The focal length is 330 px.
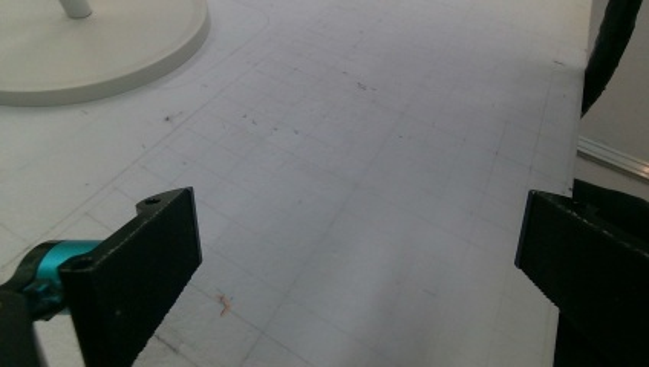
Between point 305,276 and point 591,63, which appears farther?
point 591,63

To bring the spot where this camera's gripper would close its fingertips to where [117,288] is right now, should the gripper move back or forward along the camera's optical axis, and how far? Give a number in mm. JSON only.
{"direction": "back", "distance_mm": 53}

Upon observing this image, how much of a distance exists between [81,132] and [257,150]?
0.115 metres

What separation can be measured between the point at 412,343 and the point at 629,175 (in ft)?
3.829

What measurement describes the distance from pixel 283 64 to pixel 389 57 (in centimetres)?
9.3

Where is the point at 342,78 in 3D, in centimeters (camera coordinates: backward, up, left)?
(-26.8, 8.5, -1.4)

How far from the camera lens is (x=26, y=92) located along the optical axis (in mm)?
219

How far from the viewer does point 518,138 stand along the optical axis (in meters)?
0.242

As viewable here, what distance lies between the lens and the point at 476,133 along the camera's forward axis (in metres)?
0.241

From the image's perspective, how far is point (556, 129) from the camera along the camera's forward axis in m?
0.251

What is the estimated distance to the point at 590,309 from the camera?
0.074 m

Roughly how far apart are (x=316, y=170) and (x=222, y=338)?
4.21 inches

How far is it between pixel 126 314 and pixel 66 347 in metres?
0.108

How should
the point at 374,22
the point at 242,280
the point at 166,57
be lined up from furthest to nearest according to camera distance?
the point at 374,22 → the point at 166,57 → the point at 242,280

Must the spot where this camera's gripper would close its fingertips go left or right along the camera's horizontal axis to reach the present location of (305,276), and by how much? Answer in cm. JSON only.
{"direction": "left", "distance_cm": 1.9}

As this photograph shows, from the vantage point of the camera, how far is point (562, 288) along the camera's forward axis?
82mm

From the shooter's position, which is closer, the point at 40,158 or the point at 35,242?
the point at 35,242

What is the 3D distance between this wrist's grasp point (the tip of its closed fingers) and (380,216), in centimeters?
8.3

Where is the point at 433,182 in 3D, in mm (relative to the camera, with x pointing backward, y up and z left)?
(-210, 1, -69)

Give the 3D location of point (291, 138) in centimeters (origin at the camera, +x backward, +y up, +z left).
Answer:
(-22.4, 3.0, 2.2)

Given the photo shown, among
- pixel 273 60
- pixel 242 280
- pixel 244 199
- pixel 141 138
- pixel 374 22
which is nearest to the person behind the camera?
pixel 242 280

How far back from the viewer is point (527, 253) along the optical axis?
94 mm

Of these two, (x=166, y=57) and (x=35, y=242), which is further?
(x=166, y=57)

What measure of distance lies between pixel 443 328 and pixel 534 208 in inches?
3.58

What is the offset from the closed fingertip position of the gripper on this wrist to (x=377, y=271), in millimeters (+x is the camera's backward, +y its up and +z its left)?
(-59, -38, -18)

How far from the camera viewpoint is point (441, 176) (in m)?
0.214

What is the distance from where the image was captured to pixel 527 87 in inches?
11.02
